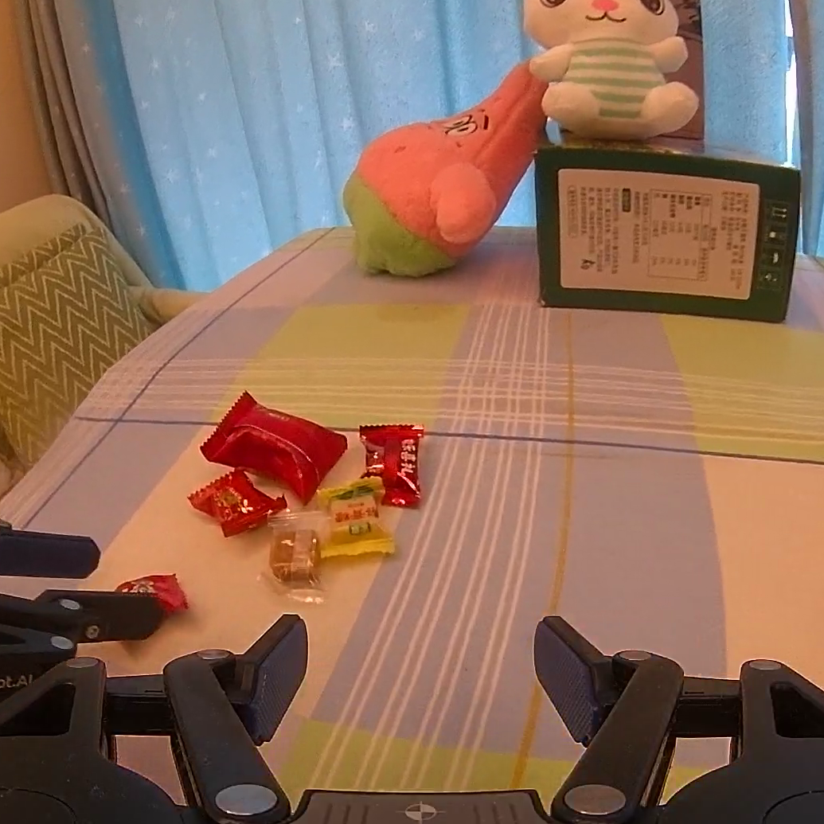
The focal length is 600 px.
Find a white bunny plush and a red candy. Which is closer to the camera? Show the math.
White bunny plush: at (604, 22), depth ≈ 32.7 cm
Red candy: at (290, 450), depth ≈ 29.1 cm
Depths: 29.1 < 32.7
Closer: red candy
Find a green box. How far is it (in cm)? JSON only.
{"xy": [684, 227], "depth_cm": 37.9}
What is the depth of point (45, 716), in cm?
7.2
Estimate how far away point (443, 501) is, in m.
0.287
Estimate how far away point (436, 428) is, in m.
0.334
